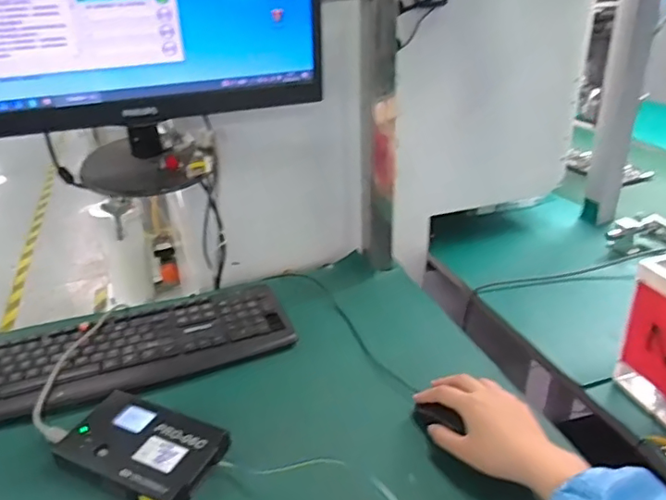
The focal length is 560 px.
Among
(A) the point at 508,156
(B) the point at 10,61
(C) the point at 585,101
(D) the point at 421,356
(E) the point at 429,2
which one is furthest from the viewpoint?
(C) the point at 585,101

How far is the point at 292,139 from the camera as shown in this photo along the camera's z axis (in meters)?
0.92

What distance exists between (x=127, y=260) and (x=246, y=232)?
103.6 cm

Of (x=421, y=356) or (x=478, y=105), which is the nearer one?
(x=421, y=356)

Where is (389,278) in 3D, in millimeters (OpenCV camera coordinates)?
(85, 44, 858)

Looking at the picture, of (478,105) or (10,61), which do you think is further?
(478,105)

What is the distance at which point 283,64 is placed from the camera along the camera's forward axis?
64.4cm

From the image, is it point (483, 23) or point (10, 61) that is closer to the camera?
point (10, 61)

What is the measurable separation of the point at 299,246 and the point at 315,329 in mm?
302

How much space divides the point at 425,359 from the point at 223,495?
0.29 m

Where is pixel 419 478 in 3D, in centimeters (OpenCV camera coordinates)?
(8.3, 22.3, 54.7)

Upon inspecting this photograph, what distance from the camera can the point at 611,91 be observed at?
3.131 ft

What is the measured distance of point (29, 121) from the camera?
0.58m

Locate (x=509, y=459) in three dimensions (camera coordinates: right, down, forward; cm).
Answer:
(15.9, 19.1, 51.7)

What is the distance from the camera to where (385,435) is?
0.59 m

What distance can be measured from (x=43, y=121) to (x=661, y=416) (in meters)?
0.75

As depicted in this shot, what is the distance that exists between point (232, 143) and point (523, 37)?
495mm

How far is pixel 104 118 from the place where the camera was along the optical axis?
1.981 ft

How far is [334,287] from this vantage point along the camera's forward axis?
0.84 m

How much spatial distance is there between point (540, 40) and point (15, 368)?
861 mm

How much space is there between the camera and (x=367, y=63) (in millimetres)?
755

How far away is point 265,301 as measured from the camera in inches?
30.58

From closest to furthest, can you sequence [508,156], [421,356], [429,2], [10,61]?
[10,61] < [421,356] < [429,2] < [508,156]
